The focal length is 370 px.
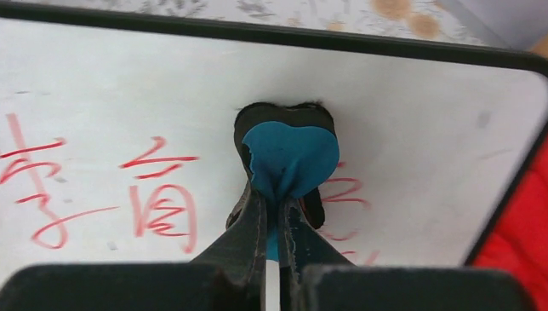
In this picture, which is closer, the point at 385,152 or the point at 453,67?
the point at 453,67

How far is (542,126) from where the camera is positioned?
0.134 meters

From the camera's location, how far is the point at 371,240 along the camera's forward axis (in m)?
0.171

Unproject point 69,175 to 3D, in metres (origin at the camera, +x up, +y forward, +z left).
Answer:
(-0.010, 0.178, 0.099)

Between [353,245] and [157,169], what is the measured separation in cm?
9.8

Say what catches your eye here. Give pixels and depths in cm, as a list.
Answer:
- blue eraser (289, 158): 12.6 cm

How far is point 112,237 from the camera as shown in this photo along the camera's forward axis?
0.651 ft

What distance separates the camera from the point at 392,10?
0.361 m

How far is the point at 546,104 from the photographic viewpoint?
13.0cm

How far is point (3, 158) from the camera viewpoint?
175 mm

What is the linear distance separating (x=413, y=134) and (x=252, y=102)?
0.207 feet

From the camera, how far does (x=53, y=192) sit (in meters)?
0.184

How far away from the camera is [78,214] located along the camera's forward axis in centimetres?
19.1

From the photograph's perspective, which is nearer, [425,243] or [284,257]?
[284,257]

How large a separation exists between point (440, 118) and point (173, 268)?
12.5 cm

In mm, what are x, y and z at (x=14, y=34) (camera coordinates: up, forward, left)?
(47, 142, 101)

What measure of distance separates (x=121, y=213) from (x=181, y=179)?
43 mm

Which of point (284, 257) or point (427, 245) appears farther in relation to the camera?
point (427, 245)
